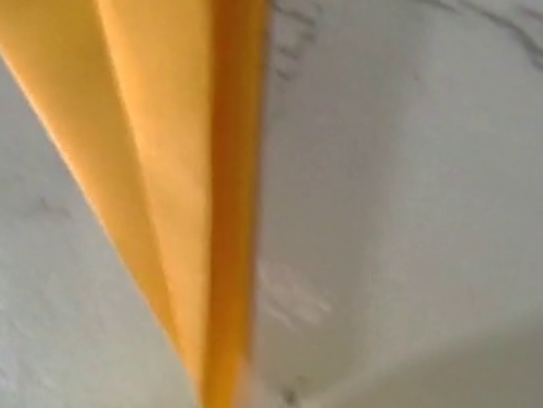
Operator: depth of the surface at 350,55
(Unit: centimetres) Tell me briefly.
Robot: Measured from the camera, the surface at 350,55 is 7.9 centimetres away.
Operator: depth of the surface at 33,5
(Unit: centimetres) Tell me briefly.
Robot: Measured from the camera, the surface at 33,5 is 10.2 centimetres away.
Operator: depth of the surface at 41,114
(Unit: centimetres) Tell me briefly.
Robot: Measured from the camera, the surface at 41,114 is 10.3 centimetres away.
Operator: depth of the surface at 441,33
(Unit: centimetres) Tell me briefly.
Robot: Measured from the camera, the surface at 441,33 is 7.4 centimetres away.
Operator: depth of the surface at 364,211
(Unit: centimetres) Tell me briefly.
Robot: Measured from the camera, the surface at 364,211 is 8.1 centimetres away.
